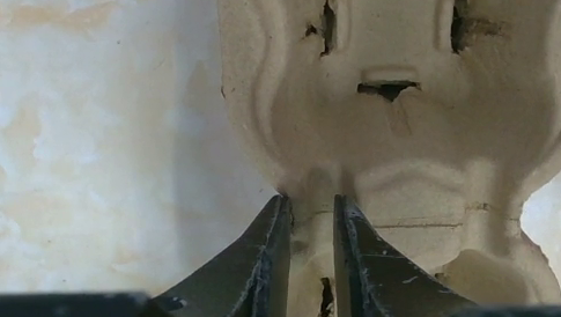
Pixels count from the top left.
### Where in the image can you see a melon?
I can't see the melon here.

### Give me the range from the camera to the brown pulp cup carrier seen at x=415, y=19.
In camera coordinates, the brown pulp cup carrier seen at x=415, y=19 has a depth of 6.4 inches.

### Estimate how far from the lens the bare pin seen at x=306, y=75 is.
The camera can't see the bare pin from here.

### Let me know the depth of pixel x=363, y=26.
Pixel x=363, y=26 lies at roughly 6.5 inches from the camera.

